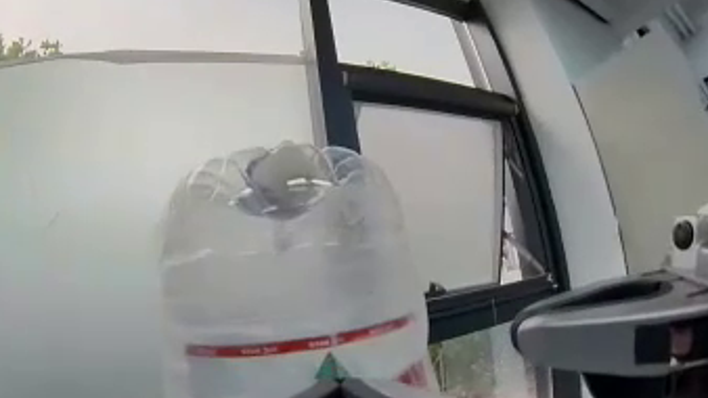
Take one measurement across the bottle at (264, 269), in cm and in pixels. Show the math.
Real size ≈ 21.9 cm
Endpoints: (160, 279), (412, 256)
Size in pixels = sqrt((412 - 160)^2 + (279 - 256)^2) = 253 px
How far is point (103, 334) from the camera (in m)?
0.69
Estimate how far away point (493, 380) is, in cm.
114.0
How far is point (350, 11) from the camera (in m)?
1.24
